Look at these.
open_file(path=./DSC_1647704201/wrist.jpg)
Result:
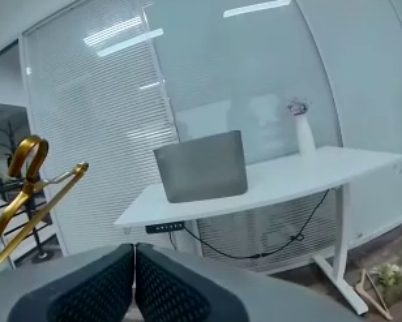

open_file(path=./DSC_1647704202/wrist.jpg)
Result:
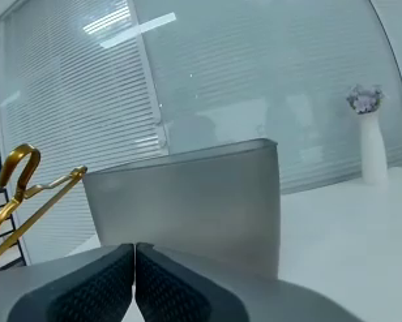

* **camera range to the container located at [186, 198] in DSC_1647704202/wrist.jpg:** 10.5 in
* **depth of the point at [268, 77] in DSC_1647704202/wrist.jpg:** 28.7 in
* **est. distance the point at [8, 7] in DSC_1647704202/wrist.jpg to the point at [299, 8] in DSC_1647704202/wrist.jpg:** 71.9 in
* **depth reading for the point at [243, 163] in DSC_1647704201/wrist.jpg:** 29.7 in
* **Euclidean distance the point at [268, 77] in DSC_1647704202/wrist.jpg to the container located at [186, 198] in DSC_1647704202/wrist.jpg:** 25.5 in
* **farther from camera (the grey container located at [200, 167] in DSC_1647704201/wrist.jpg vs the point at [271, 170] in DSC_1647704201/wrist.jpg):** the point at [271, 170] in DSC_1647704201/wrist.jpg
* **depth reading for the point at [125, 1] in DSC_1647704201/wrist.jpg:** 43.4 in
